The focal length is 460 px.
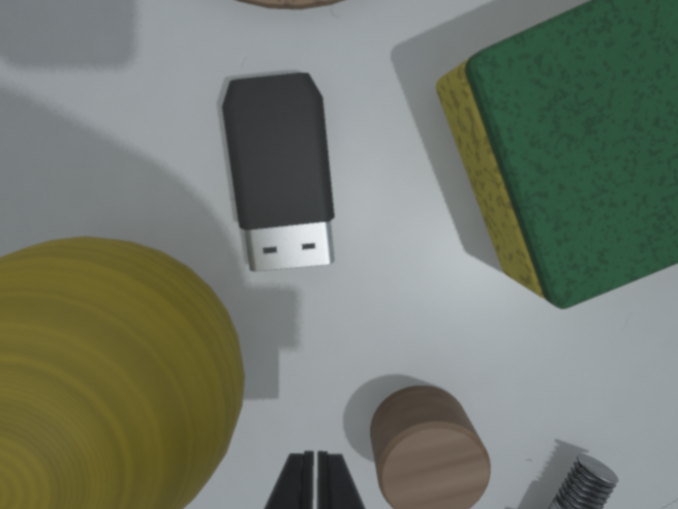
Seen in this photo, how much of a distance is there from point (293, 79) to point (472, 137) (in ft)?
0.151

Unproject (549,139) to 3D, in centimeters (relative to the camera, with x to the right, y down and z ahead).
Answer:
(4.3, -2.4, 9.5)

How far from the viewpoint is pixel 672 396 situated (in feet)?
0.471

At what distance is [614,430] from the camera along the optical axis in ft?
0.477

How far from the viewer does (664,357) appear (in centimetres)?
14.1

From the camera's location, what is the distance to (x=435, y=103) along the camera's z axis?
12.3 cm

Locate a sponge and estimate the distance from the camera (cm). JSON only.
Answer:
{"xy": [589, 140], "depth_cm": 9.5}

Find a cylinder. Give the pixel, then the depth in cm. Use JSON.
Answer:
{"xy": [428, 454], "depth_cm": 12.0}

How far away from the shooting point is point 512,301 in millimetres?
135

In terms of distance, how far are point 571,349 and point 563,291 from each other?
0.048 meters

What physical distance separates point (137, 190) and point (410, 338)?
89mm

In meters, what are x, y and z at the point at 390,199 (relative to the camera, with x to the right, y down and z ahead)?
(0.014, -0.015, 0.128)

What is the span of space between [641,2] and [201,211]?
110 millimetres

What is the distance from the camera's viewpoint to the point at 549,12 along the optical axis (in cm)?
12.0

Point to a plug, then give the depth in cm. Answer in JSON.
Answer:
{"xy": [280, 170], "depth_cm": 11.7}

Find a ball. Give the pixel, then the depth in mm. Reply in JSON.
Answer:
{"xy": [90, 389], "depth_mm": 72}

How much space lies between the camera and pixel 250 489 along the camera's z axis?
0.478 ft

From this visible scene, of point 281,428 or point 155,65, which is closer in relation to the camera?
point 155,65

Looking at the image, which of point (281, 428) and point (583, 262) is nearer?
point (583, 262)

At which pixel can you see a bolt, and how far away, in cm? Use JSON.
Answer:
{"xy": [576, 500], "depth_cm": 13.5}

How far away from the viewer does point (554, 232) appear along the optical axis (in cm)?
9.9
